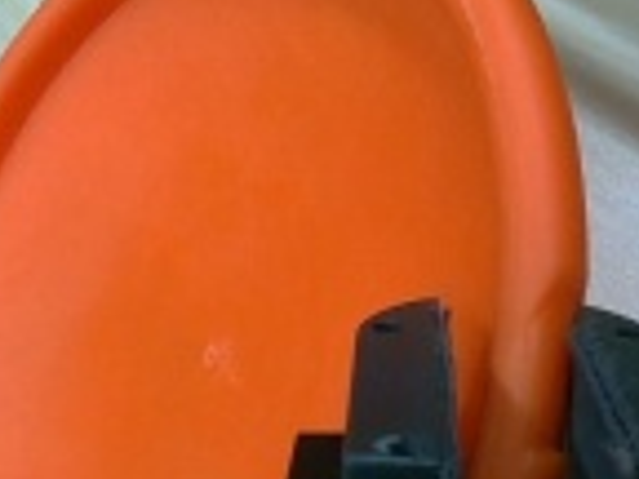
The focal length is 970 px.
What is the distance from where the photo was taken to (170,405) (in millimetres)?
154

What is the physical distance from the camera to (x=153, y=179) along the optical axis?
17.4cm

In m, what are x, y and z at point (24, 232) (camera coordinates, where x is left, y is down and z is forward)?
(0.055, -0.001, 0.189)

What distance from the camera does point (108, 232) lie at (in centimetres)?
17.7

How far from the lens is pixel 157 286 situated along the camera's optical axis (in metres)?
0.17

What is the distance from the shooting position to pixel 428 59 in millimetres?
129

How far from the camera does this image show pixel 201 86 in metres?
0.17

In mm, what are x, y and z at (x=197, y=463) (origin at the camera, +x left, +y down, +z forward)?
(18, 33, 143)

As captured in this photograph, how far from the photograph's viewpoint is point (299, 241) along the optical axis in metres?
0.15

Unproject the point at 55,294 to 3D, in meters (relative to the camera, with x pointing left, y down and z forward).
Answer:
(0.047, 0.010, 0.179)

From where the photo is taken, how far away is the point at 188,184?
0.17 meters

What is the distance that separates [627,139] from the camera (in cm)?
16.9
